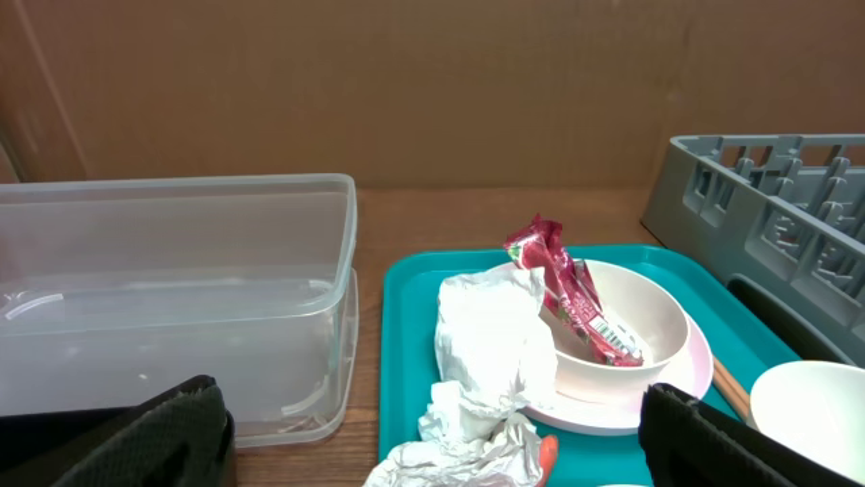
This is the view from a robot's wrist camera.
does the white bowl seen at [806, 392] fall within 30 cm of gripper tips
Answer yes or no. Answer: Yes.
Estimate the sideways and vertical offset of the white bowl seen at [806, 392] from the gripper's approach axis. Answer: Right 18.1 cm and down 8.5 cm.
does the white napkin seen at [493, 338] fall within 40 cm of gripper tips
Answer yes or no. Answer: Yes.
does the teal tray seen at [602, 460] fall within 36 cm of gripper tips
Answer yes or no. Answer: Yes.
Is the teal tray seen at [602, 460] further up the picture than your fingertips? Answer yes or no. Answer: No.
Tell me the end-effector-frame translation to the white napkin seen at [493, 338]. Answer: Right 3.8 cm, down 10.1 cm and forward 15.0 cm.
